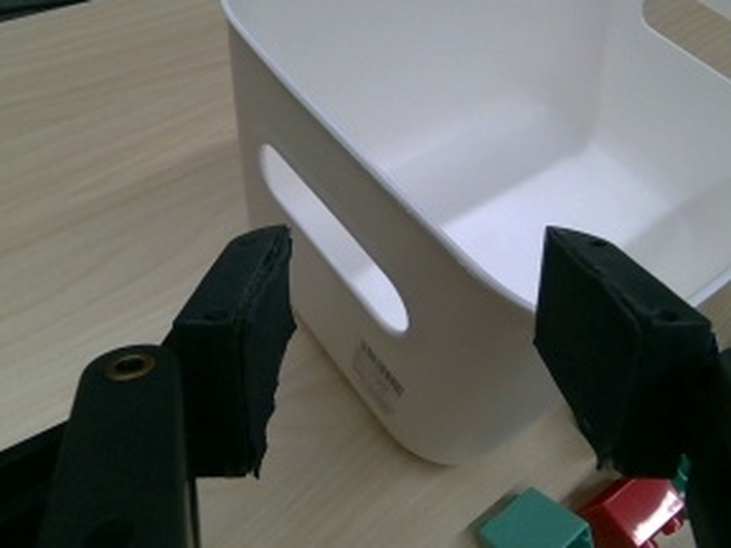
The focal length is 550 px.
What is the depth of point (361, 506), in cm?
23.0
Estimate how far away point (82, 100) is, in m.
0.35
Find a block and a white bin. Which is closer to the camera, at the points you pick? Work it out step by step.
Block: at (536, 523), depth ≈ 21.4 cm
White bin: at (473, 105), depth ≈ 36.2 cm
Depths: 21.4 < 36.2
Closer: block
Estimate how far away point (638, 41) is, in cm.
32.4
